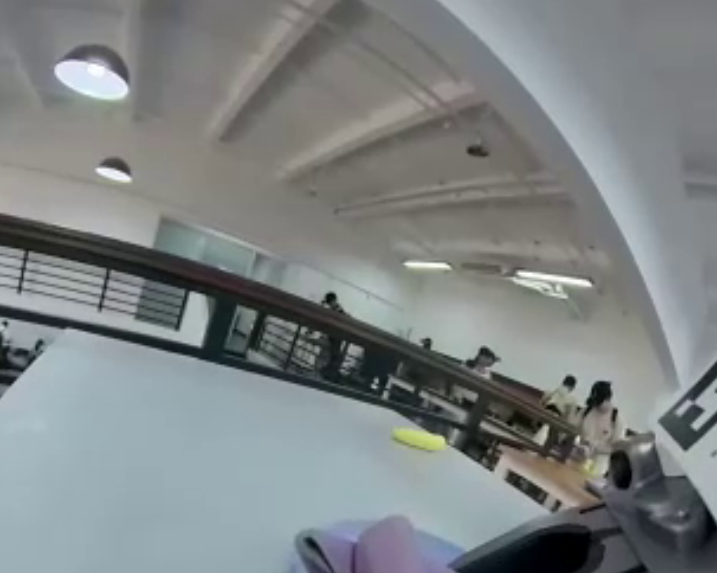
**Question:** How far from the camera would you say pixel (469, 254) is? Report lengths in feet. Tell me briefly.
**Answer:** The photo places pixel (469, 254) at a depth of 22.0 feet.

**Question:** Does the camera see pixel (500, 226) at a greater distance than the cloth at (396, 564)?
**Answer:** yes

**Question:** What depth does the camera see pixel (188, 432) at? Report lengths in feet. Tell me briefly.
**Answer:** The photo places pixel (188, 432) at a depth of 1.2 feet.

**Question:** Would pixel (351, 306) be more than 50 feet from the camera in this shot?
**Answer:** no

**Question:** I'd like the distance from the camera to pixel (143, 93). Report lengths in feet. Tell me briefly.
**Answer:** Pixel (143, 93) has a depth from the camera of 16.1 feet.

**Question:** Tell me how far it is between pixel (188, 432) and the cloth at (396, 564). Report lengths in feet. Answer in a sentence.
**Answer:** In the real scene, pixel (188, 432) and the cloth at (396, 564) are separated by 1.1 feet, point to point.

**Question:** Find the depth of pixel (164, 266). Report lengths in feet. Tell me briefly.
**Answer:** Looking through the camera, pixel (164, 266) is about 2.8 feet away.

